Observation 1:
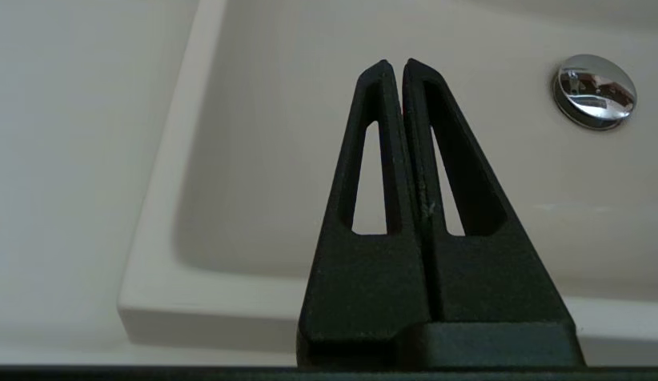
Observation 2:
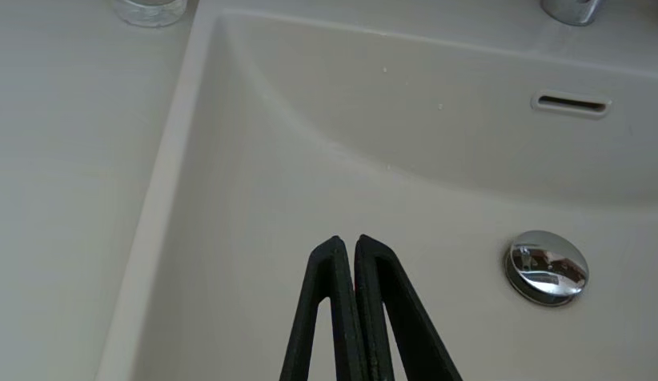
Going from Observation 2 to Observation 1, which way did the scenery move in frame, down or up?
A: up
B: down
A
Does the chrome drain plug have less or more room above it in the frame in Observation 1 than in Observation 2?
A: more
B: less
B
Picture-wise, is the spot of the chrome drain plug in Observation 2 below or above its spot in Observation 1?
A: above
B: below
B
